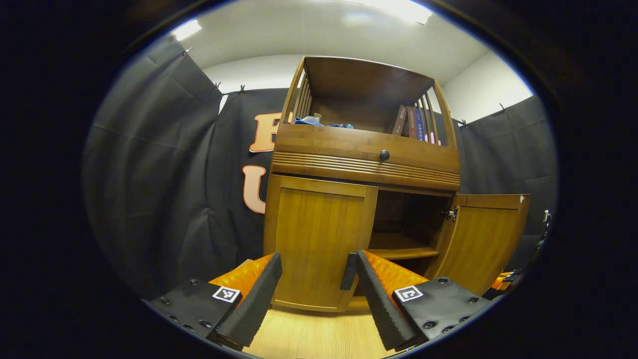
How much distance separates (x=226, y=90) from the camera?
39.71 inches

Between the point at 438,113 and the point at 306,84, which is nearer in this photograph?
the point at 306,84

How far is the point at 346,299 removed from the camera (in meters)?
0.372

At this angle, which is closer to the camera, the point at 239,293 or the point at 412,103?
the point at 239,293

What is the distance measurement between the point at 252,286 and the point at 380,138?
0.416m

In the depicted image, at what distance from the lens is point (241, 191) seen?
965mm

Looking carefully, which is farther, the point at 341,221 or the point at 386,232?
the point at 386,232

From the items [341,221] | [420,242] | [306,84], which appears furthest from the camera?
[306,84]

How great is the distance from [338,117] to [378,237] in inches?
27.12

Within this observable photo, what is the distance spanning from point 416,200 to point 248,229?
39.63 inches

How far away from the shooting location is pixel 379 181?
0.364 metres

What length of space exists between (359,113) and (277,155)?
0.603 meters

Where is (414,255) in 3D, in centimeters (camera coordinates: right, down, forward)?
(29.7, 24.9, 37.2)

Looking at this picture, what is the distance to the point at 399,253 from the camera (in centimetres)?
39.9

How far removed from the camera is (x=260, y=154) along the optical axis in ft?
3.115

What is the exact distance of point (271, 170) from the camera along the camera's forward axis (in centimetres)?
39.6

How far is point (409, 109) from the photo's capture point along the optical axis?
22.50 inches

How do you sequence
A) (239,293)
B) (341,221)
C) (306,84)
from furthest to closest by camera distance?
(306,84) > (341,221) > (239,293)

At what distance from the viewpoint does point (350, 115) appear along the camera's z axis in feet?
2.533

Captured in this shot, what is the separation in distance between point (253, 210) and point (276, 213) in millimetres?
652

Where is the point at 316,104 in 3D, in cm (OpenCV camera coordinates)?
(-0.4, -48.4, 77.9)

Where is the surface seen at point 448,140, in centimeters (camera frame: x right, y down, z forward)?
(43.4, -16.0, 37.8)

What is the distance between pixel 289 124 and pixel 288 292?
1.890ft
